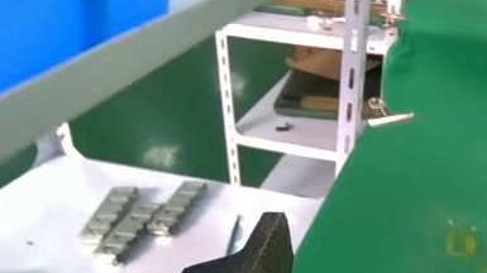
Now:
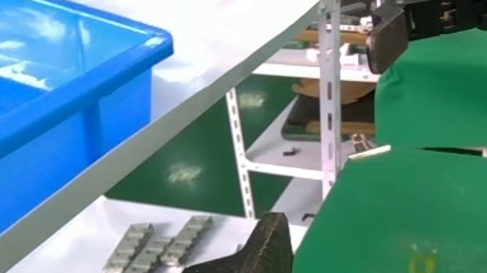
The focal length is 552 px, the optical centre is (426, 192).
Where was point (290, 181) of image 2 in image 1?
[281, 158]
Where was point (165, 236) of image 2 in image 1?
[152, 202]
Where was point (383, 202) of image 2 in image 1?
[411, 172]
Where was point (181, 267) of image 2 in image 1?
[171, 237]
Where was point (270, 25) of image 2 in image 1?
out of view
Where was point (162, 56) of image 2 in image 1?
out of view
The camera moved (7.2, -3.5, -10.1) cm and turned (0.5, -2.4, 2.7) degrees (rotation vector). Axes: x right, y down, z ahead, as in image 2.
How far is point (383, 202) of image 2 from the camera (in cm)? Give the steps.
Match in image 1: (411, 172)
Lens distortion: small
Without the rotation = (411, 172) rotated by (-0.5, 2.4, -2.7) degrees = (433, 177)
Parallax in x = 433 - 383 = 50 px
Pixels from centre = 433 - 426 = 7 px
Depth = (focal length * move right - pixels from centre * move ahead) / parallax = (552 * 7.2 - 7 * (-10.1)) / 50 = (3974.4 - (-70.7)) / 50 = 4045.1 / 50 = 80.9 cm
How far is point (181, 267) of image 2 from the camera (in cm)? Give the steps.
Match in image 1: (171, 237)
Lens distortion: small
Without the rotation = (171, 237) rotated by (-0.5, 2.4, -2.7) degrees = (201, 252)
Parallax in x = 201 - 181 = 20 px
Pixels from centre = 201 - 426 = -225 px
Depth = (focal length * move right - pixels from centre * move ahead) / parallax = (552 * 7.2 - (-225) * (-10.1)) / 20 = (3974.4 - 2272.5) / 20 = 1701.9 / 20 = 85.1 cm
